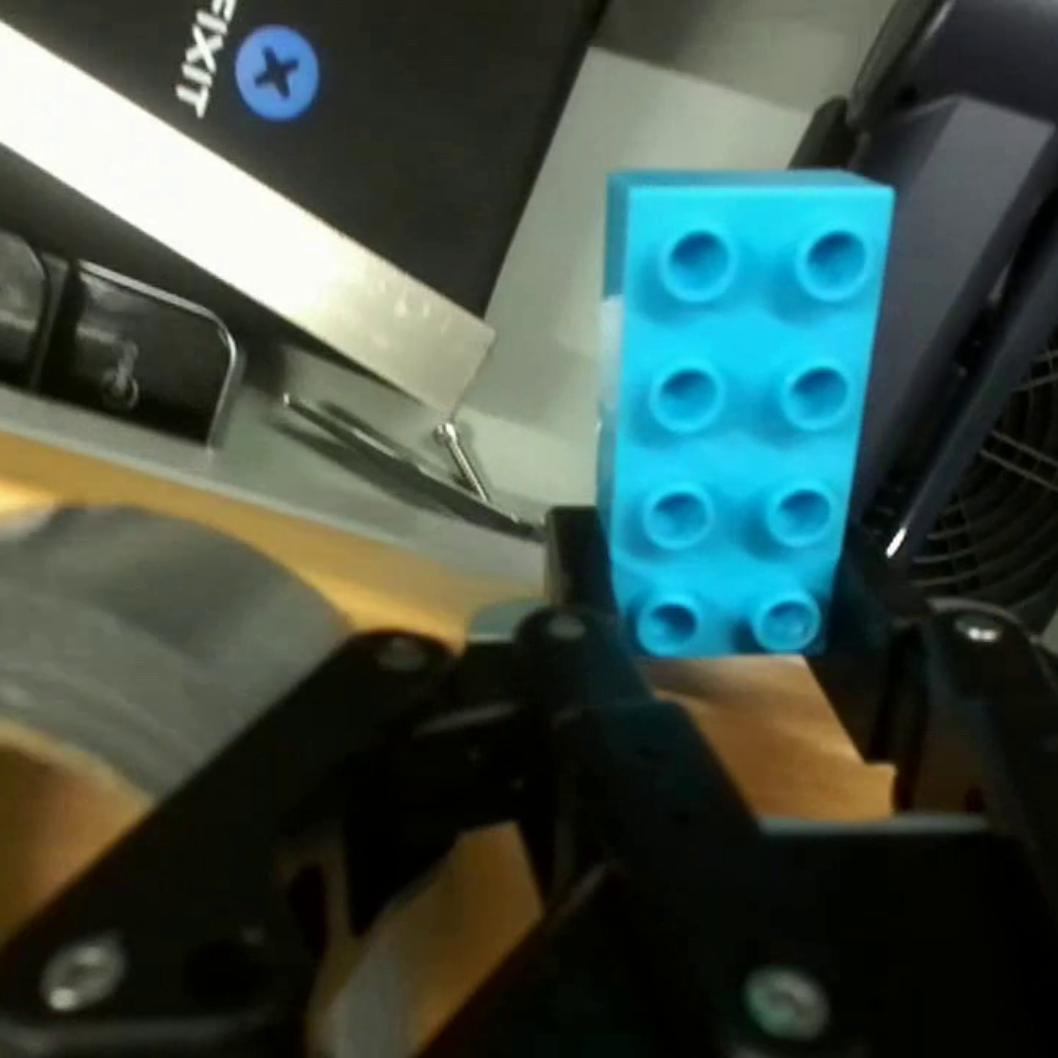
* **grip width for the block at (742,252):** 4 cm.
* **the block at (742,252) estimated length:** 7 cm.
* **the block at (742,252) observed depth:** 14 cm.
